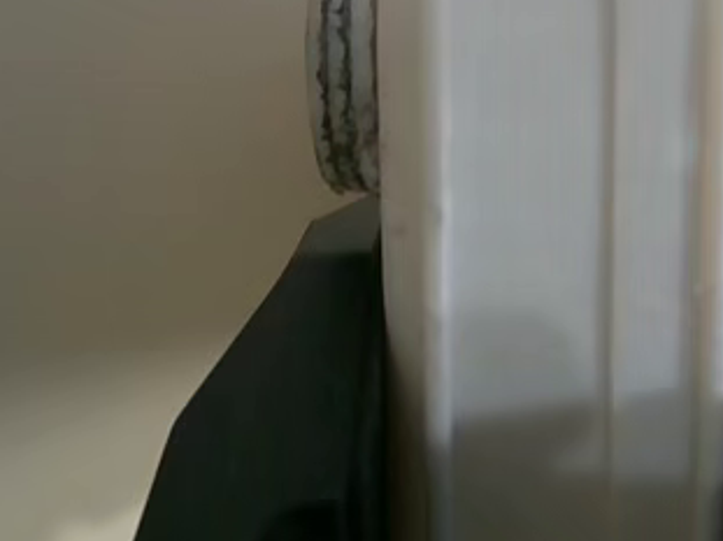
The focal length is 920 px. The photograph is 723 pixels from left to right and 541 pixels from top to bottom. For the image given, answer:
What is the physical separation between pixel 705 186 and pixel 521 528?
0.090ft

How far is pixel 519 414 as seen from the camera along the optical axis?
0.215ft

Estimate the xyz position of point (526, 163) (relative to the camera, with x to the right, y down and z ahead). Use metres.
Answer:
(0.012, -0.008, 0.064)

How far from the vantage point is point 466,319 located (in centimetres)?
6.5

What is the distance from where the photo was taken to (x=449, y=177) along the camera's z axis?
6.4 cm

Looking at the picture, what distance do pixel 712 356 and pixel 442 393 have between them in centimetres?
1.9

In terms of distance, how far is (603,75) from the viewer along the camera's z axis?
62 millimetres

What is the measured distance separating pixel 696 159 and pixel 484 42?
1.7 cm

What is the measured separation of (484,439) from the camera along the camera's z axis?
0.217ft

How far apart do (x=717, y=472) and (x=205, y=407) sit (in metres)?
0.036

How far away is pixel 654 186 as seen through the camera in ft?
0.205

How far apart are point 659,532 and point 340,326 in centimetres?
2.7

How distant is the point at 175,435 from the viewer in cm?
6.4

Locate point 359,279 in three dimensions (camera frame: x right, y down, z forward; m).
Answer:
(0.000, 0.001, 0.076)

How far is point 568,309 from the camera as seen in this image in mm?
64

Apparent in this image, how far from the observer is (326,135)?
0.263 feet

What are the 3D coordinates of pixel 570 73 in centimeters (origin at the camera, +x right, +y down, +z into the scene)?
(1.5, -1.4, 6.3)

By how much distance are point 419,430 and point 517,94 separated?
0.025m
